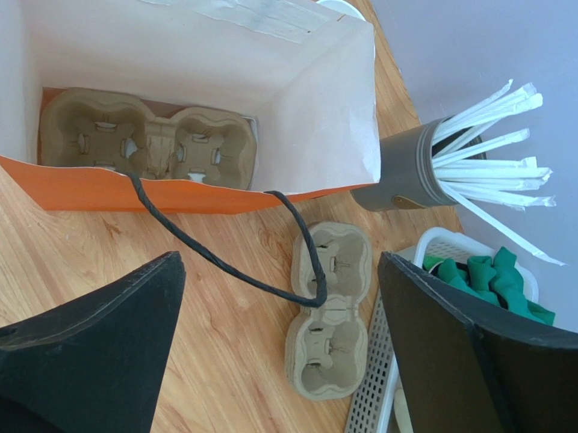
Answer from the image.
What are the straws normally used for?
Sipping drinks

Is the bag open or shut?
The bag is open, so its inside can be seen.

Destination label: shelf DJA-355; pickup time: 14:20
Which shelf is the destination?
The destination is shelf DJA-355.

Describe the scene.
An open bag, orange outside and white inside, stands on a wooden surface with a tan cup carrier in it. A second tan cup carrier lies beside the bag. To the right are a grey container of wrapped straws and a white basket holding green fabric.

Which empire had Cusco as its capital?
The Inca Empire

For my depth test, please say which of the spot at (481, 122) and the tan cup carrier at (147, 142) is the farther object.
The spot at (481, 122) sits farther back.

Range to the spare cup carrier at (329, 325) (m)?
Depth: 0.505 m.

